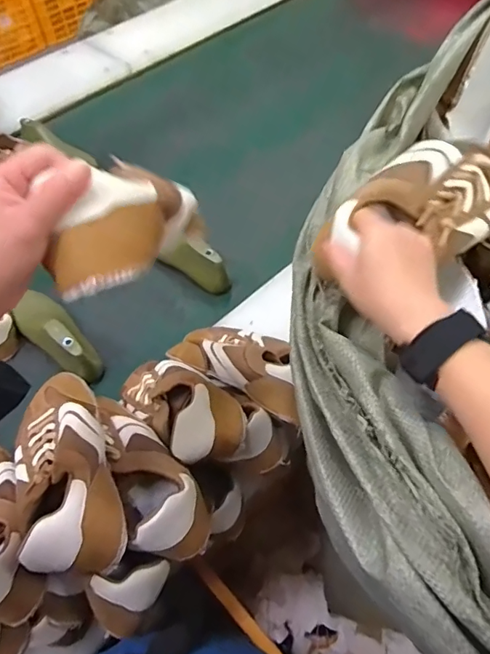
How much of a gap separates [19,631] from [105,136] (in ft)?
3.905

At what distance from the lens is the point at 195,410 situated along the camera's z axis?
51.7 centimetres

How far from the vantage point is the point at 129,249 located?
0.300 meters

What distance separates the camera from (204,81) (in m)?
1.346

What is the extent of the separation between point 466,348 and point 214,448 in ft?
0.943

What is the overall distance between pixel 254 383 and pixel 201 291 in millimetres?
362

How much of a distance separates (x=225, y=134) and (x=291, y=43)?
0.346 m

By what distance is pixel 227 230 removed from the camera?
0.985 m

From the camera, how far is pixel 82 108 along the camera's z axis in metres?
1.292

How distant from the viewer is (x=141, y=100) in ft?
4.353

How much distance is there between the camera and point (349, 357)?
373 millimetres

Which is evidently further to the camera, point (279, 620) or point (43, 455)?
point (279, 620)

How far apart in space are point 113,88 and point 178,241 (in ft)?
2.508

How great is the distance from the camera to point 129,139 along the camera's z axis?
52.95 inches

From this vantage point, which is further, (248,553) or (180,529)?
(248,553)

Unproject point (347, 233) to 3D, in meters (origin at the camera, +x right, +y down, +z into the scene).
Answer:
(0.088, -0.080, 0.411)

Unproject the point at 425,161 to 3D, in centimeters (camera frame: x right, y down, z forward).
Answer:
(16.3, -15.0, 43.3)

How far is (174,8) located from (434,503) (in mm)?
1827

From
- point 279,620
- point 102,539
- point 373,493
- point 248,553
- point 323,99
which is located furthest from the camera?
point 323,99

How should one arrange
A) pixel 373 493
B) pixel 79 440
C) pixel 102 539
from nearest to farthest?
pixel 373 493
pixel 102 539
pixel 79 440

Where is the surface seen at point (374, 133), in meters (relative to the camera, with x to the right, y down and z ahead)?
(0.131, -0.196, 0.486)

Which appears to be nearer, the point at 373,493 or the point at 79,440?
the point at 373,493

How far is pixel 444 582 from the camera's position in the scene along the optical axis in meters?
0.302
